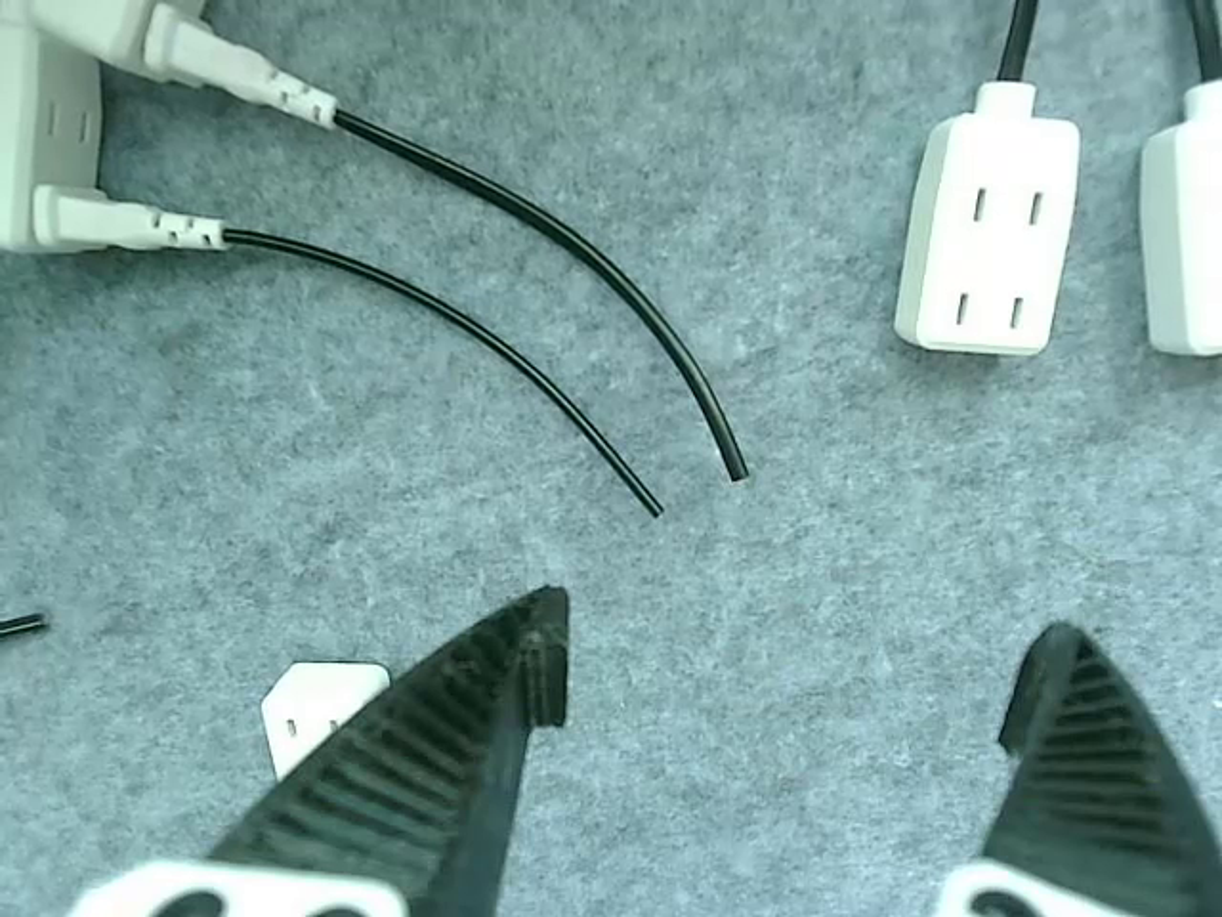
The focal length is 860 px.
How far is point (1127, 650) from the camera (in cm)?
22.9
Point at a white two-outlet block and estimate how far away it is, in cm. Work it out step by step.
Position in the image: (995, 199)
Edge pixels: (971, 351), (1012, 83)
Size in pixels = sqrt((1012 - 971)**2 + (351 - 83)**2) = 271 px
Physical size ~ 5.7 cm
Depth = focal length * physical size / size in pixels = 860 * 5.7 / 271 = 18.1 cm
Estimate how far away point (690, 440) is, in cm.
22.2
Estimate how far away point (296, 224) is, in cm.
21.5
